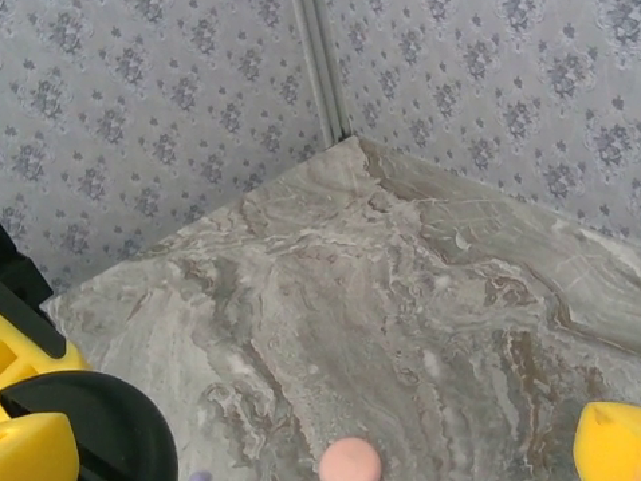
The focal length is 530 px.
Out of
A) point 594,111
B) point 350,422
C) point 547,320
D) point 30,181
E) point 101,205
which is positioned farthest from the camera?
point 101,205

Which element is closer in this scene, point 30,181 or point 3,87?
point 3,87

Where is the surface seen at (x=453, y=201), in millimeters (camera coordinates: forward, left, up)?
(689, -175, 51)

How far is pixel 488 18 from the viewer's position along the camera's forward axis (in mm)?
586

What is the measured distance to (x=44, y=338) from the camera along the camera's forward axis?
14.0cm

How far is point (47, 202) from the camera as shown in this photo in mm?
719

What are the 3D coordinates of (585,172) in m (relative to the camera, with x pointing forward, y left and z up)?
(0.583, -0.297, 0.077)

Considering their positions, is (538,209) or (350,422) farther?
(538,209)

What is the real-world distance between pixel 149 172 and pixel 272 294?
311mm

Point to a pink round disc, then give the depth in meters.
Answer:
[349,468], 0.410 meters

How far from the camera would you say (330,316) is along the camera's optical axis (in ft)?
1.872

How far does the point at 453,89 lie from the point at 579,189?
0.205m

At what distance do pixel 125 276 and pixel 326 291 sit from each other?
29.6 centimetres

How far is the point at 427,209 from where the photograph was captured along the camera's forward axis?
687 mm

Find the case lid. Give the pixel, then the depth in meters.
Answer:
(110, 429), 0.104 meters

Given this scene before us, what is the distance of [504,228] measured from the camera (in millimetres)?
625

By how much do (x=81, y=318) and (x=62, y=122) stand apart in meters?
0.261

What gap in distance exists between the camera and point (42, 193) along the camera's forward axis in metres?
0.711

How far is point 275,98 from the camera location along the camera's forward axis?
2.839 feet
